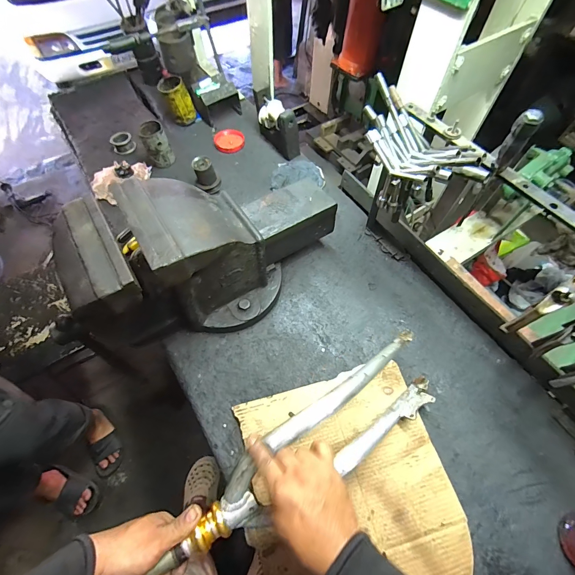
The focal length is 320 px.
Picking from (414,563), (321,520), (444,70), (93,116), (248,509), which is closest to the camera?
(321,520)

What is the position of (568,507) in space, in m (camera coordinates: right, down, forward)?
(0.450, 0.351, 0.510)

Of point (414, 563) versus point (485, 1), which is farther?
point (485, 1)

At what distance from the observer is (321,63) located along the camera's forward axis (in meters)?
1.273

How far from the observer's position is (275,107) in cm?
87.8

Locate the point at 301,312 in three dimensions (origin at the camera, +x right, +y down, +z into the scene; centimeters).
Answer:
(3.1, 5.5, 70.2)

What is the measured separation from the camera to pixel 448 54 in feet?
2.030

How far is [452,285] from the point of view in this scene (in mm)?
704

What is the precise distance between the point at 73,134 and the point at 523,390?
139.6 cm

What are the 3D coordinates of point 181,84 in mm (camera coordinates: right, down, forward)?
(-311, -593, 933)

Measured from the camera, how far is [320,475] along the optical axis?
0.387m

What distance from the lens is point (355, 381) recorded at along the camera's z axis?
1.669ft

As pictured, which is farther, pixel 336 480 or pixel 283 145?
pixel 283 145

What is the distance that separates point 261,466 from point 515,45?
3.323 feet

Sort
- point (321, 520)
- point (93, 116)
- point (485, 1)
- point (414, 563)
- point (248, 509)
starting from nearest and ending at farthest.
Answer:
point (321, 520) < point (248, 509) < point (414, 563) < point (485, 1) < point (93, 116)

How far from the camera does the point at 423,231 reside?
1.254 metres

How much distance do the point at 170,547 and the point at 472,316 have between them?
669 mm

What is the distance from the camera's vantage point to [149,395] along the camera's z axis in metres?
1.382

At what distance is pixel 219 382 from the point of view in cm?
62.8

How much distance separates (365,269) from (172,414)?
3.519ft

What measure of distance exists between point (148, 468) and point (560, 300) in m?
1.425

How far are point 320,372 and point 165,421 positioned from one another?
100.0cm
